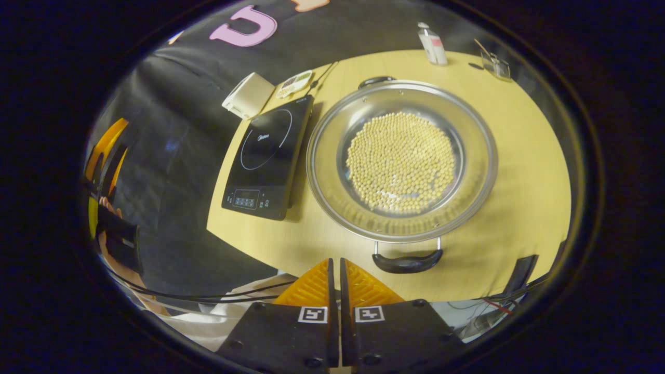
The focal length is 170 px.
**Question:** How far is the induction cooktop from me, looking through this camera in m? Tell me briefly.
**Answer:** Approximately 0.339 m.

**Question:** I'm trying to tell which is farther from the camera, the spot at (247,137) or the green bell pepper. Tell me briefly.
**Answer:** I can't see the green bell pepper here.

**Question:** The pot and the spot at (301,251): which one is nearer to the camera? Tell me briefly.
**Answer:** It looks like the pot is nearer.

